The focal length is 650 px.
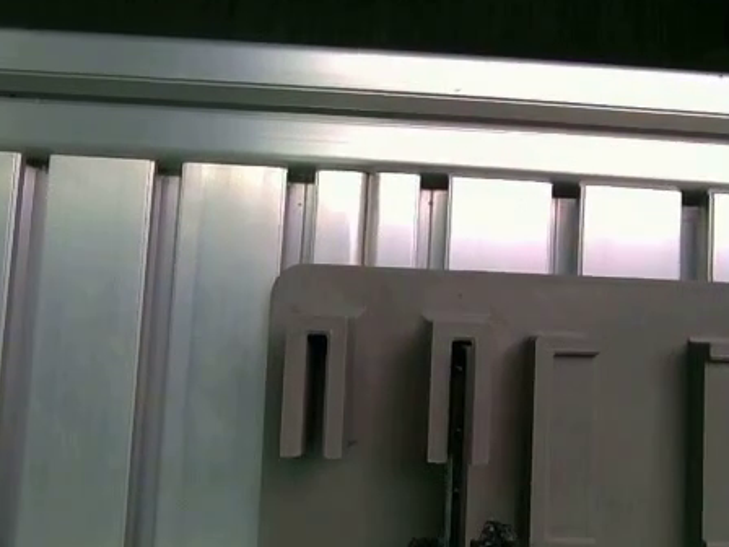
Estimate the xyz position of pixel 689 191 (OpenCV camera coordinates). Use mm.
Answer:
(99, -25, 190)

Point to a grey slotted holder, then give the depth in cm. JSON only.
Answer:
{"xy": [622, 308], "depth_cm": 18.0}

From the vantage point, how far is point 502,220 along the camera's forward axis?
189 mm

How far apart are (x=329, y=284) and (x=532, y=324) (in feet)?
0.19

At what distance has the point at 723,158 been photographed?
18.9cm

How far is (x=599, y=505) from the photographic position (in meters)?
0.18

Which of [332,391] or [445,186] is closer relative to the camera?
[332,391]

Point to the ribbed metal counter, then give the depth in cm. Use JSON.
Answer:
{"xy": [85, 375], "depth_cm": 19.0}

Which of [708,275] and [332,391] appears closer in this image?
[332,391]

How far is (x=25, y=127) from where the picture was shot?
197 mm

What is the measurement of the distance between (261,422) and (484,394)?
66mm

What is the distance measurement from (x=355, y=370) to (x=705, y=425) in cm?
9.7

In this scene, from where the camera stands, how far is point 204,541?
18.5 centimetres

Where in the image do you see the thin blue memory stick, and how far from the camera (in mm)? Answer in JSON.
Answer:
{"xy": [461, 398], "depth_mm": 159}

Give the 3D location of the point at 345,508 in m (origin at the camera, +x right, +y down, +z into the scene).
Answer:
(-0.005, 0.066, 0.179)

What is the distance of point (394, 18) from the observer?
1.02 meters

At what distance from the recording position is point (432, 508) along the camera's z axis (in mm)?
178

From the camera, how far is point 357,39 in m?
1.02

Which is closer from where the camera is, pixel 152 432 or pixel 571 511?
pixel 571 511

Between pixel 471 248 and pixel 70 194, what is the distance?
11.8cm
